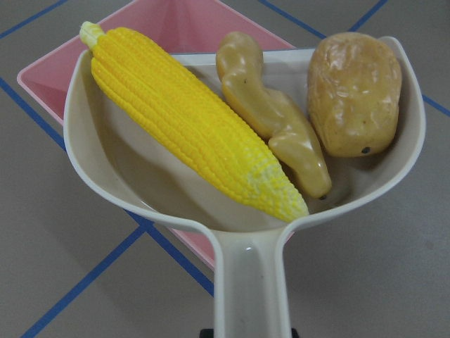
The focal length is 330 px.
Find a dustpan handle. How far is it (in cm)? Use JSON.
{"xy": [249, 282], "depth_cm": 12.6}
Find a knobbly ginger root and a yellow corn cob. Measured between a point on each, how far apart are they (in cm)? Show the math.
Knobbly ginger root: pixel (278, 120), depth ≈ 17.3 cm
Yellow corn cob: pixel (190, 123), depth ≈ 16.8 cm
Gap in the image plane ≈ 4.6 cm
Depth gap = 17.3 − 16.8 = 0.5 cm
Total distance = √(gap in the image plane² + depth gap²) = √(4.6² + 0.5²) = 4.6 cm
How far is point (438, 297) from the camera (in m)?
0.357
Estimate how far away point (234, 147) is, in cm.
16.0
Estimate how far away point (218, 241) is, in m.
0.131
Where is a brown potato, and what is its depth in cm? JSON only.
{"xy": [351, 95], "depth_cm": 16.4}
